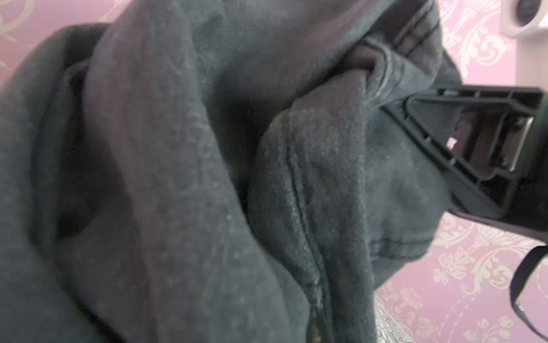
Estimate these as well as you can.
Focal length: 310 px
The point at (45, 75) or the point at (405, 117), which one's closer?
The point at (45, 75).
Say the depth of the point at (487, 56).
About 48.8 centimetres.
Which is farther out, the point at (478, 246) or the point at (409, 300)?
The point at (409, 300).
